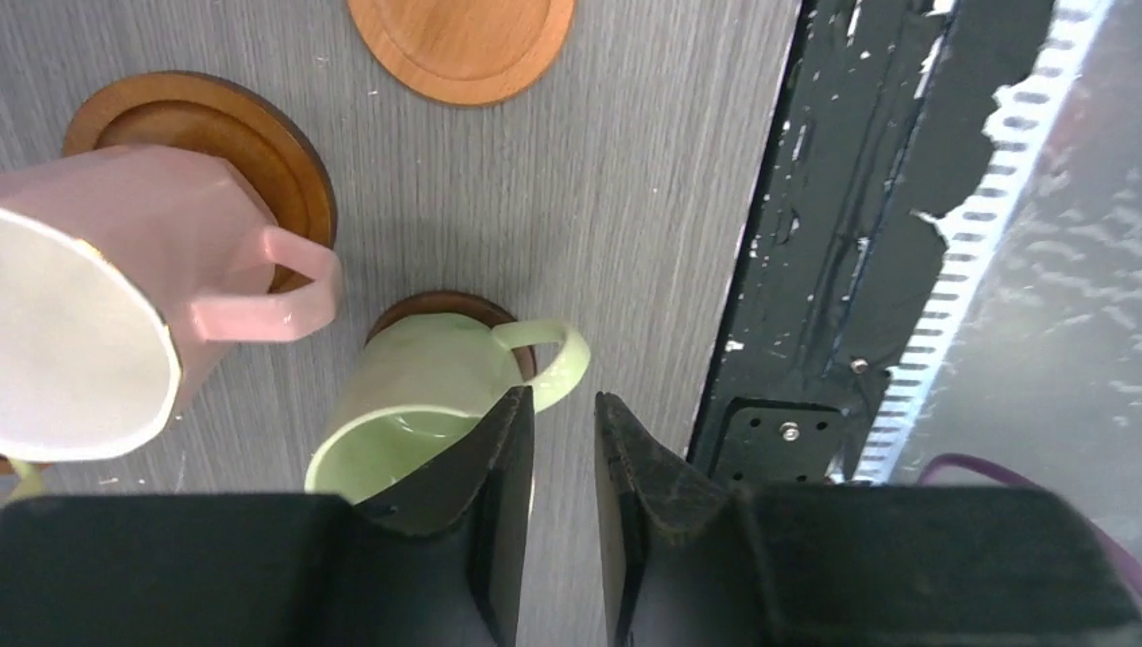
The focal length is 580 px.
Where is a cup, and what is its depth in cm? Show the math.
Pixel: (438, 364)
Edges: (327, 436), (557, 321)
Span in pixels = √((557 - 327)² + (436 - 321)²) = 257 px
True span ≈ 10.2 cm
Distance = focal length × true span / span in pixels = 580 × 10.2 / 257 = 23.0 cm
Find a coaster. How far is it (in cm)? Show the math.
Pixel: (465, 50)
Edges: (372, 52), (558, 52)
Span in pixels = 558 - 372 = 186 px
True span ≈ 7.4 cm
Distance = focal length × true span / span in pixels = 580 × 7.4 / 186 = 23.1 cm
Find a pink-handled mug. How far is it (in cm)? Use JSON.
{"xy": [144, 241], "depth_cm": 16.3}
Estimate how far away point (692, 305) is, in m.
0.303
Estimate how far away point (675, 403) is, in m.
0.332
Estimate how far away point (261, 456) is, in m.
0.331
